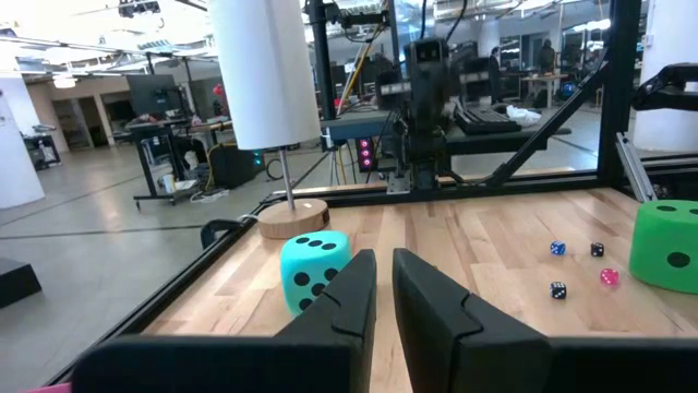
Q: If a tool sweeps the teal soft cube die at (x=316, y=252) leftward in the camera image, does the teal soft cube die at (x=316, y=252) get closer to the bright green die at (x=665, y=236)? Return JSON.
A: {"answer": "no"}
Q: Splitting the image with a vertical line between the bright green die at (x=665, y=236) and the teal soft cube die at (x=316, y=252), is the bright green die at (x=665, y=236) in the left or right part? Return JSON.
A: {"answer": "right"}
